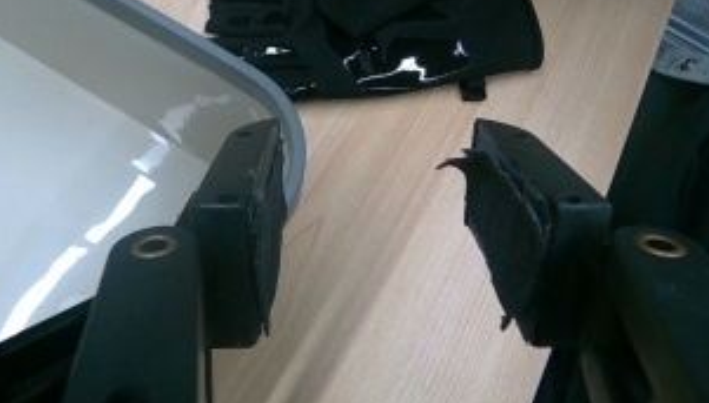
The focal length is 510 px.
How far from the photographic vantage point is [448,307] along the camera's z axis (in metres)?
0.247

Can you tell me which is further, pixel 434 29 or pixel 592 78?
pixel 592 78

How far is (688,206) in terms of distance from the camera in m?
0.289

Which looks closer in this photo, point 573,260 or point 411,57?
point 573,260

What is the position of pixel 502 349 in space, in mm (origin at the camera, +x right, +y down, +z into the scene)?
(69, 69, 244)

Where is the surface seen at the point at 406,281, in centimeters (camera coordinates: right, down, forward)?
(2.4, 3.8, 24.7)

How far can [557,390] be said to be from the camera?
24.8 cm

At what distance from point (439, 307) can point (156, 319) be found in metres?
0.198

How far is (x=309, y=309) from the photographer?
0.773 ft

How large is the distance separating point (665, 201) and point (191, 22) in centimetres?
28.4

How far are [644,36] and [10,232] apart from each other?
37.5 cm

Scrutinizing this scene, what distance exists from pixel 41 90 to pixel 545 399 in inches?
11.25

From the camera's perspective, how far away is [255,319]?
86mm

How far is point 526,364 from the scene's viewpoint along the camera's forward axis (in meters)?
0.244

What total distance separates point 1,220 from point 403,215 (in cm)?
18.6

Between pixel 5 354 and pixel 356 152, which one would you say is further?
pixel 356 152

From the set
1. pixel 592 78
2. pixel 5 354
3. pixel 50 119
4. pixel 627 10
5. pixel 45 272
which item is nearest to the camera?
pixel 5 354

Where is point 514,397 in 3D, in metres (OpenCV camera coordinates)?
(0.072, 0.088, 0.238)

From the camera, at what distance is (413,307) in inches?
9.60

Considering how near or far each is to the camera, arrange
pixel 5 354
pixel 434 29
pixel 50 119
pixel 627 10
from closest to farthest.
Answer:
pixel 5 354, pixel 50 119, pixel 434 29, pixel 627 10

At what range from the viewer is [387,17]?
0.282m

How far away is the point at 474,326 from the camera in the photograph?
24.6 centimetres

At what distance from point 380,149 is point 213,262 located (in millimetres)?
194
